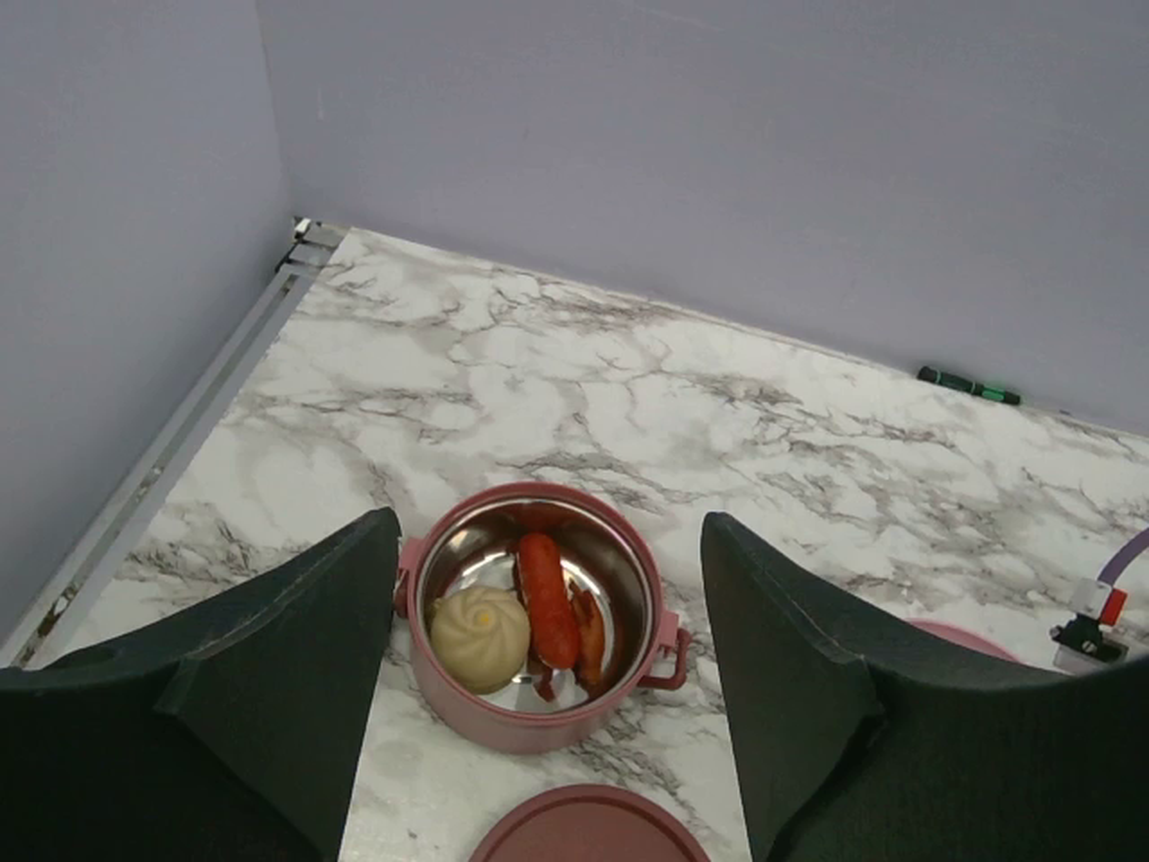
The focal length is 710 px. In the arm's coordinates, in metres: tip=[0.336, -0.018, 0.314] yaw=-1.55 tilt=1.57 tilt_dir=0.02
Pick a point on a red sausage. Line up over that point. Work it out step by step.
Red sausage: at (543, 598)
Where the gripper would land: (460, 827)
Error right in the picture ≈ 0.034 m
Error up in the picture ≈ 0.118 m
Picture right, in the arm's axes = (cos(yaw), sin(yaw)) = (cos(-1.55), sin(-1.55)) = (0.021, -1.000)
Picture up, in the arm's axes = (-sin(yaw), cos(yaw)) = (1.000, 0.021)
Move = error right × picture right + error up × picture up = 0.034 × (0.021, -1.000) + 0.118 × (1.000, 0.021) = (0.119, -0.032) m
New position = tip + move = (0.336, -0.018) + (0.119, -0.032) = (0.455, -0.050) m
Distance to move = √(0.119² + (-0.032)²) = 0.123 m
Lined up already (within 0.02 m)? 0.123 ≥ 0.02, so no
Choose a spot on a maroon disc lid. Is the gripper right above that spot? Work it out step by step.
Maroon disc lid: at (584, 832)
Where the gripper would land: (460, 827)
Error right in the picture ≈ 0.066 m
Error up in the picture ≈ -0.001 m
Picture right, in the arm's axes = (cos(yaw), sin(yaw)) = (cos(-1.55), sin(-1.55)) = (0.021, -1.000)
Picture up, in the arm's axes = (-sin(yaw), cos(yaw)) = (1.000, 0.021)
Move = error right × picture right + error up × picture up = 0.066 × (0.021, -1.000) + (-0.001) × (1.000, 0.021) = (0.000, -0.066) m
New position = tip + move = (0.336, -0.018) + (0.000, -0.066) = (0.336, -0.084) m
Distance to move = √(0.000² + (-0.066)²) = 0.066 m
Lined up (within 0.02 m)? 0.066 ≥ 0.02, so no
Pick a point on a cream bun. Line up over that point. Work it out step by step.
Cream bun: at (480, 633)
Where the gripper would land: (460, 827)
Error right in the picture ≈ -0.001 m
Error up in the picture ≈ 0.091 m
Picture right, in the arm's axes = (cos(yaw), sin(yaw)) = (cos(-1.55), sin(-1.55)) = (0.021, -1.000)
Picture up, in the arm's axes = (-sin(yaw), cos(yaw)) = (1.000, 0.021)
Move = error right × picture right + error up × picture up = -0.001 × (0.021, -1.000) + 0.091 × (1.000, 0.021) = (0.091, 0.003) m
New position = tip + move = (0.336, -0.018) + (0.091, 0.003) = (0.427, -0.015) m
Distance to move = √(0.091² + 0.003²) = 0.091 m
Lined up already (within 0.02 m)? 0.091 ≥ 0.02, so no
